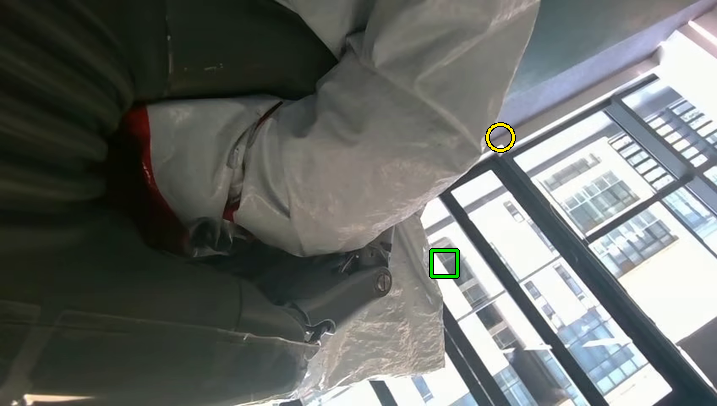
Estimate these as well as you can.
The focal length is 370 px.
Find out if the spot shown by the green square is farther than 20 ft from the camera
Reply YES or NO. NO
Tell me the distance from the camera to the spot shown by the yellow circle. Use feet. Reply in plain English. The spot shown by the yellow circle has a depth from the camera of 10.4 ft.
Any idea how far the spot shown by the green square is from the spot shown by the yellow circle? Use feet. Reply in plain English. Going straight from the spot shown by the green square to the spot shown by the yellow circle covers 3.9 ft.
